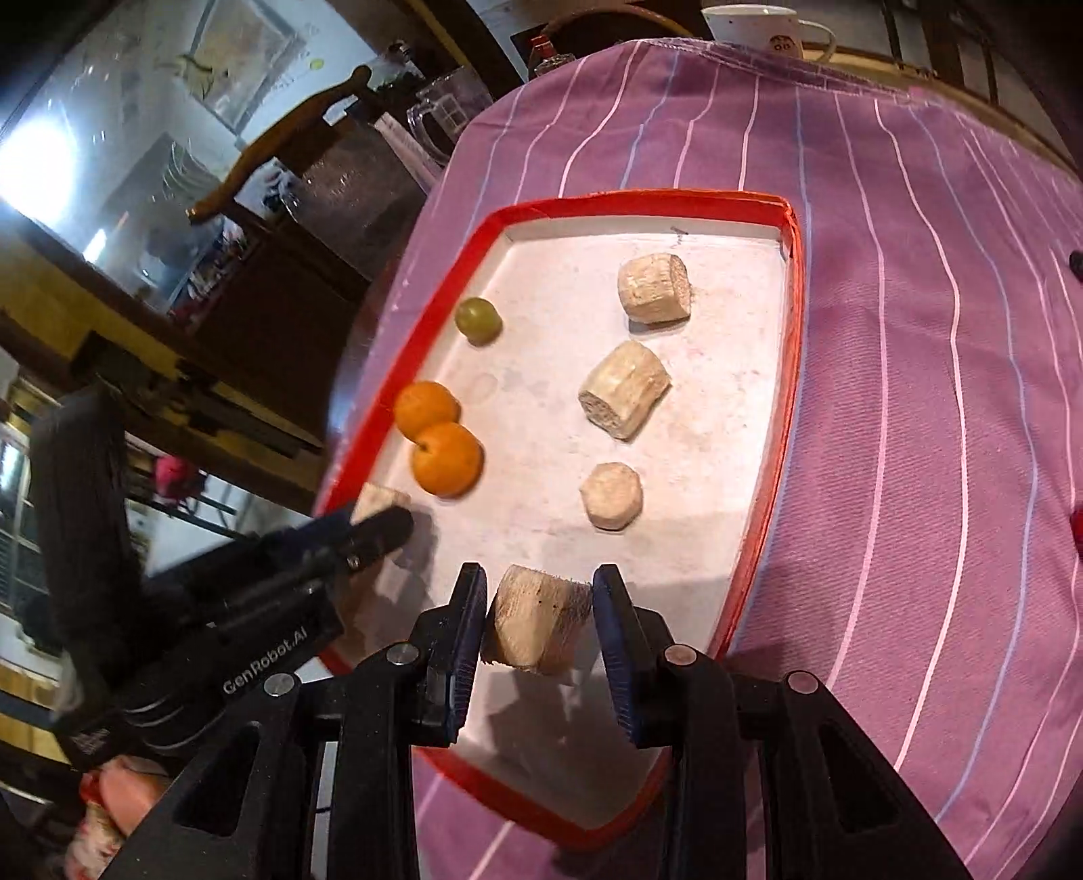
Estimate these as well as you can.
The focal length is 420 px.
Q1. Relative to the photo, should the orange @ column 445, row 462 be pushed down or up so it arrives at the beige cube @ column 652, row 286?
A1. up

Q2. Which horizontal direction does the orange @ column 445, row 462 take toward the beige cube @ column 652, row 286 in this image, right or left?
A2. right

Q3. Please say whether the orange @ column 445, row 462 is narrow enough for gripper fingers that open to 2cm.
A3. no

